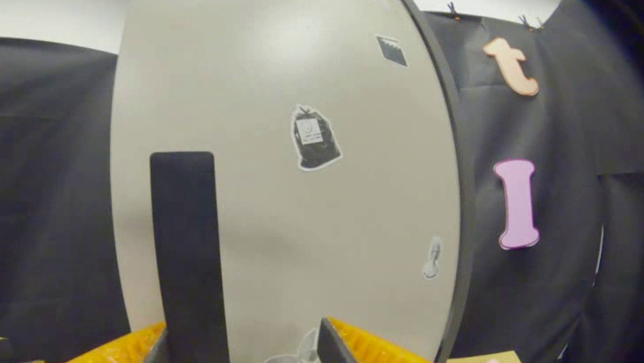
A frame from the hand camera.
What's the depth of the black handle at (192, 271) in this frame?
~11.6 centimeters

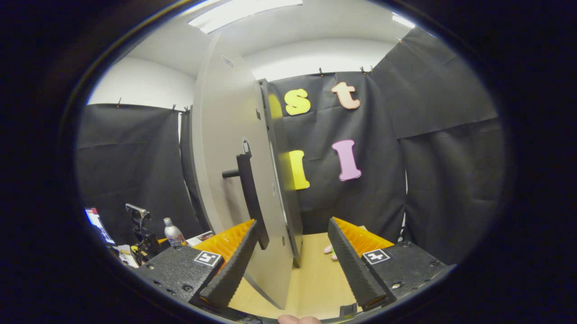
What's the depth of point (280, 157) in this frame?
~54.9 centimeters

